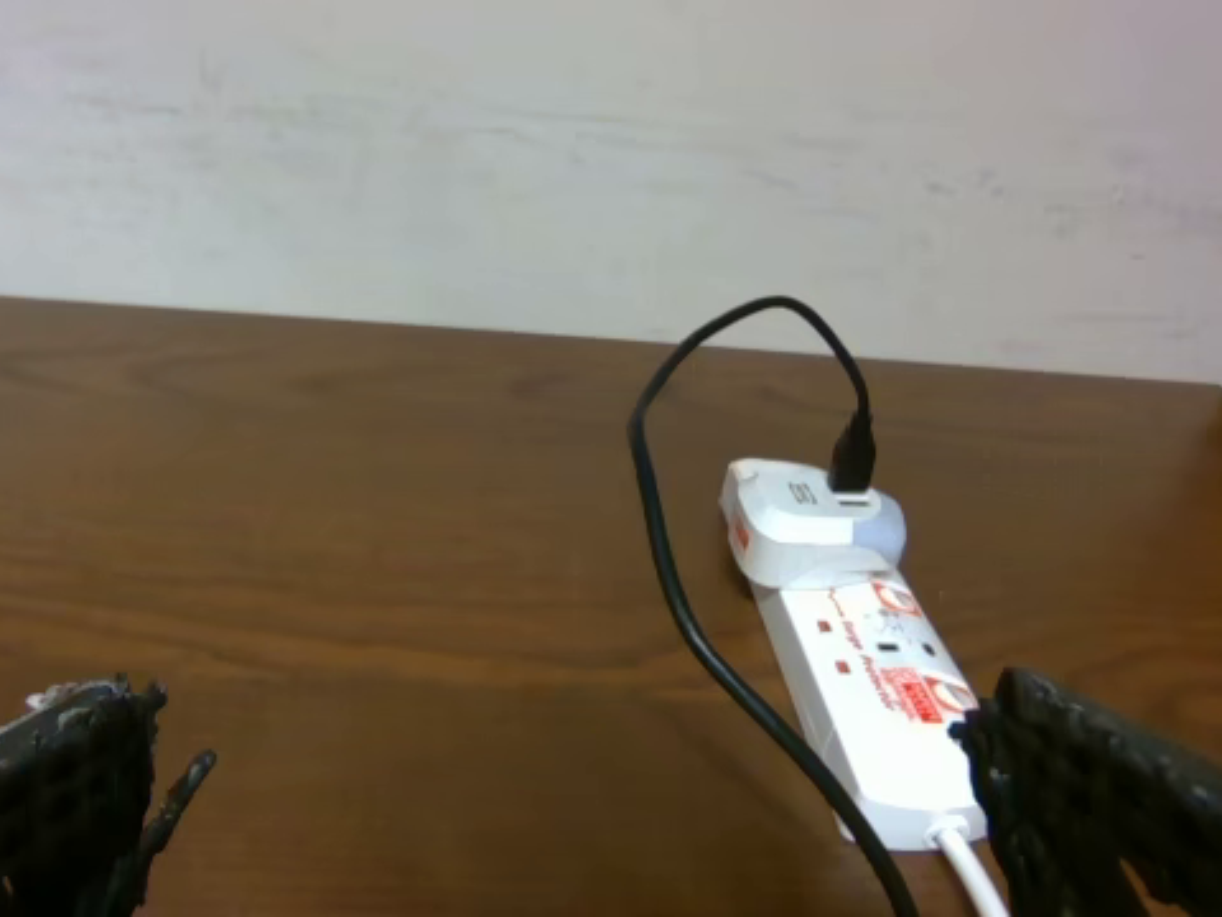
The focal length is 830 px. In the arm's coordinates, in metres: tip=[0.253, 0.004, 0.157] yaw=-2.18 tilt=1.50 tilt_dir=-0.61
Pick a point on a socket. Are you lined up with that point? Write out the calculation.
Socket: at (877, 676)
Spot straight below the gripper: below the picture
Error right in the picture ≈ 0.132 m
Error up in the picture ≈ 0.168 m
Picture right, in the arm's axes = (cos(yaw), sin(yaw)) = (cos(-2.18), sin(-2.18)) = (-0.572, -0.820)
Picture up, in the arm's axes = (-sin(yaw), cos(yaw)) = (0.820, -0.572)
Move = error right × picture right + error up × picture up = 0.132 × (-0.572, -0.820) + 0.168 × (0.820, -0.572) = (0.062, -0.204) m
Goal = tip + move = (0.253, 0.004) + (0.062, -0.204) = (0.315, -0.200) m
Distance to move = √(0.062² + (-0.204)²) = 0.213 m
Lined up (within 0.02 m)? 0.213 ≥ 0.02, so no
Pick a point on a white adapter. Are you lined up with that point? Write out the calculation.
White adapter: at (798, 520)
Spot straight below the gripper: below the picture
Error right in the picture ≈ 0.109 m
Error up in the picture ≈ 0.223 m
Picture right, in the arm's axes = (cos(yaw), sin(yaw)) = (cos(-2.18), sin(-2.18)) = (-0.572, -0.820)
Picture up, in the arm's axes = (-sin(yaw), cos(yaw)) = (0.820, -0.572)
Move = error right × picture right + error up × picture up = 0.109 × (-0.572, -0.820) + 0.223 × (0.820, -0.572) = (0.121, -0.217) m
Goal = tip + move = (0.253, 0.004) + (0.121, -0.217) = (0.374, -0.213) m
Distance to move = √(0.121² + (-0.217)²) = 0.248 m
Lined up (within 0.02 m)? 0.248 ≥ 0.02, so no
